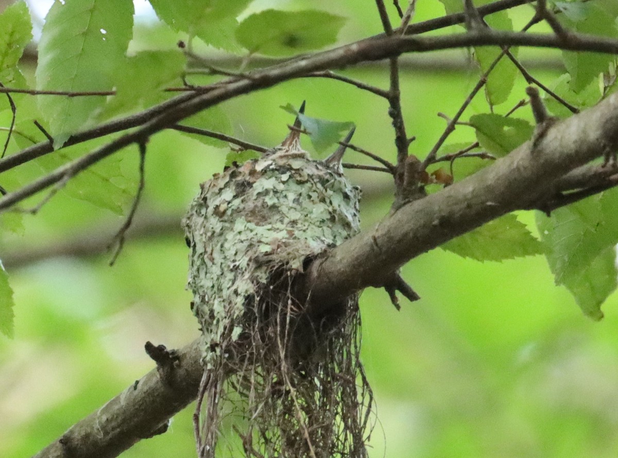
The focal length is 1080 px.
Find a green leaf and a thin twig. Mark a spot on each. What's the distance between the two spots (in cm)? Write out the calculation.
Green leaf: pixel (92, 178), depth ≈ 28.3 cm
Thin twig: pixel (468, 101), depth ≈ 25.0 cm
Offset across the image ≈ 9.5 cm
Depth offset = 28.3 - 25.0 = 3.3 cm
Straight-line distance = √(offset across the image² + depth offset²) = √(9.5² + 3.3²) = 10.1 cm
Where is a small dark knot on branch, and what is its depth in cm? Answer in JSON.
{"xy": [163, 361], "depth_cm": 29.2}
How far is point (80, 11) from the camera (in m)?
0.24
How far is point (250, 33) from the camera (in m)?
0.21
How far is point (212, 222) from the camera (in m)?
0.32
